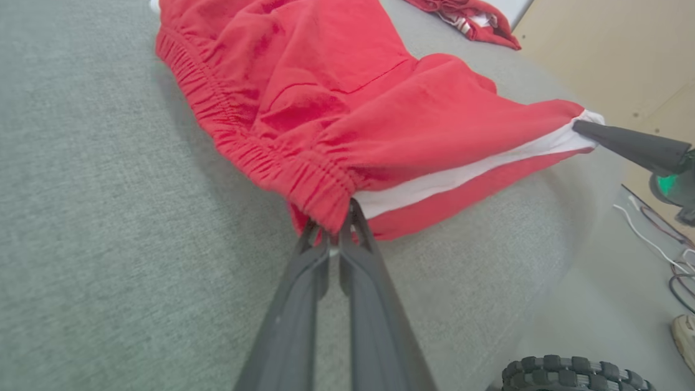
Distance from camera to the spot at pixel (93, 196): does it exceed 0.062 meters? yes
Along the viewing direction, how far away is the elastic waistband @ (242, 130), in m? about 0.161 meters
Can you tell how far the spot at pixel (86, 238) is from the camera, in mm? about 121 millimeters
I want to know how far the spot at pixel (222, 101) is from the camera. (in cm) about 16.6 centimeters
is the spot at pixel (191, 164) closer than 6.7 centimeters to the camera no
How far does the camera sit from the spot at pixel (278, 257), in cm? about 15.3 centimeters
